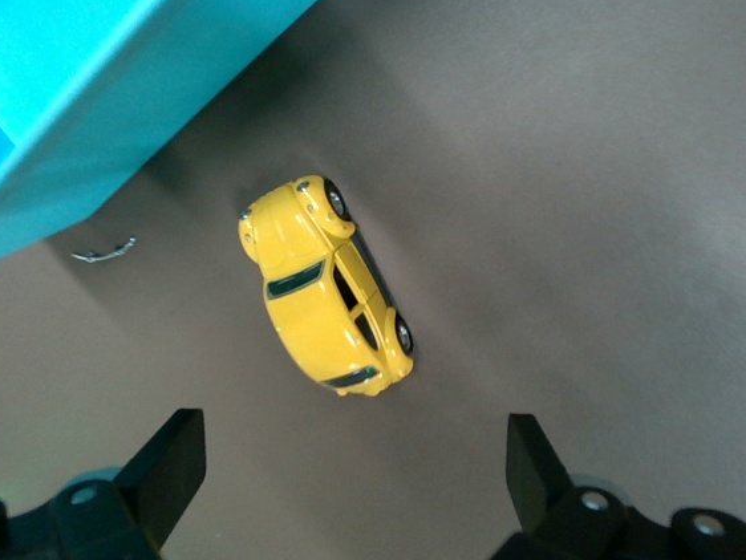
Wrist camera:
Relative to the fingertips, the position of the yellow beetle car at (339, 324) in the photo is higher.
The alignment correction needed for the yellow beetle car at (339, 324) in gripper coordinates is 1.0 centimeters to the left and 2.6 centimeters up.
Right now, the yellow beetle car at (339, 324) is 5.7 centimeters from the gripper tips.
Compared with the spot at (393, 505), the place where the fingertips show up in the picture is higher.
